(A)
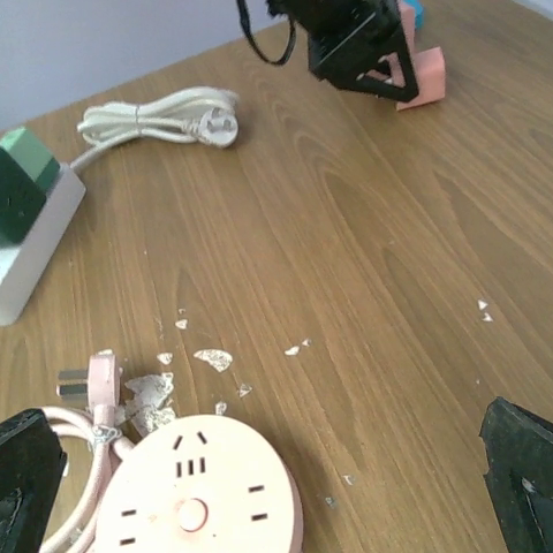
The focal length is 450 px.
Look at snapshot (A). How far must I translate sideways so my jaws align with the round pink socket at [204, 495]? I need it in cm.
left by 3 centimeters
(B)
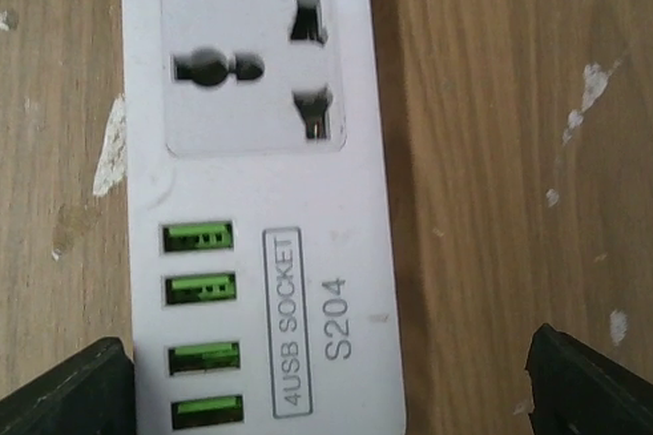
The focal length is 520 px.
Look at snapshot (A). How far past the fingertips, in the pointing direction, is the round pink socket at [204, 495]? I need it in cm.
8 centimeters
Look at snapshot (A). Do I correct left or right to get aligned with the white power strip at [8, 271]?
left
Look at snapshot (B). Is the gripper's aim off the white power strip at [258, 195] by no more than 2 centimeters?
no
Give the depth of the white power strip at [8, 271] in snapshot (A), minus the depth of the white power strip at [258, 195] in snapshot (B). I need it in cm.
25 centimeters
